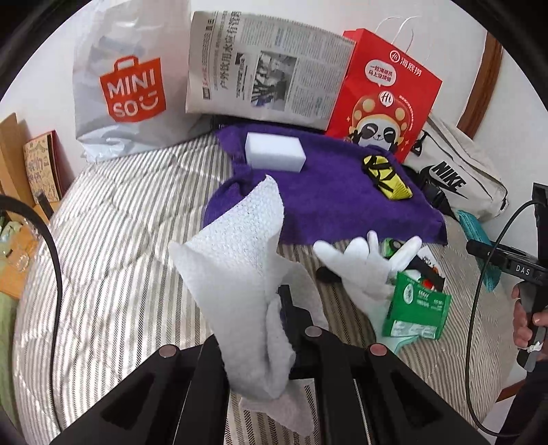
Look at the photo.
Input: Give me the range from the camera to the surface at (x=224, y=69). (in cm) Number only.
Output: 23.8
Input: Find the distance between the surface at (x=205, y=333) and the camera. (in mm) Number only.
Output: 144
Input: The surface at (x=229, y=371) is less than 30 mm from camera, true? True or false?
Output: false
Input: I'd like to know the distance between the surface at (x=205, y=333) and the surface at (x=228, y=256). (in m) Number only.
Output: 0.081
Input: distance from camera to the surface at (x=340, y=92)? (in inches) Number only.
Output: 11.8
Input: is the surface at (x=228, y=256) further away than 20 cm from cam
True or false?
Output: false
